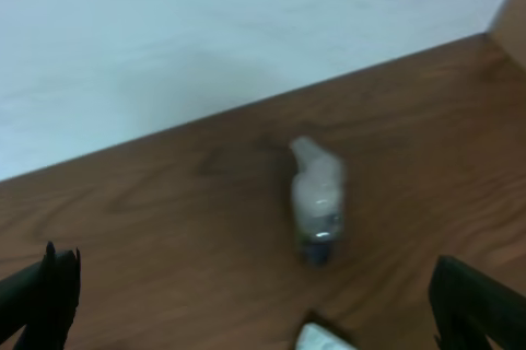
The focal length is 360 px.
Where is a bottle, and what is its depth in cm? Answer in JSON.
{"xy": [318, 181], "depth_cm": 32.0}
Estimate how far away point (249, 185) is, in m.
0.499
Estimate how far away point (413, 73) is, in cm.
59.9
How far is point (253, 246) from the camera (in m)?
0.450
